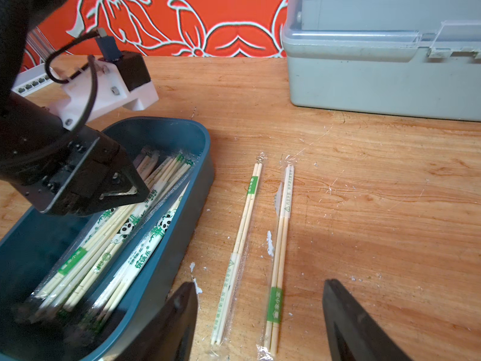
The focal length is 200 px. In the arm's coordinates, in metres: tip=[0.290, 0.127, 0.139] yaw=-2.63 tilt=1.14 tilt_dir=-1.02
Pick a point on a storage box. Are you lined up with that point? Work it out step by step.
Storage box: at (425, 58)
Spot straight below the gripper: (272, 320)
Gap right in the picture ≈ 0.197 m
Gap up in the picture ≈ 0.238 m
Picture right, in the arm's axes = (cos(yaw), sin(yaw)) = (cos(-2.63), sin(-2.63)) = (-0.872, -0.490)
Picture up, in the arm's axes = (-sin(yaw), cos(yaw)) = (0.490, -0.872)
Move = gap right × picture right + gap up × picture up = 0.197 × (-0.872, -0.490) + 0.238 × (0.490, -0.872) = (-0.055, -0.304) m
Target = tip + move = (0.290, 0.127) + (-0.055, -0.304) = (0.235, -0.177) m
Distance to move = √((-0.055)² + (-0.304)²) = 0.309 m
Lined up (within 0.02 m)? 0.309 ≥ 0.02, so no
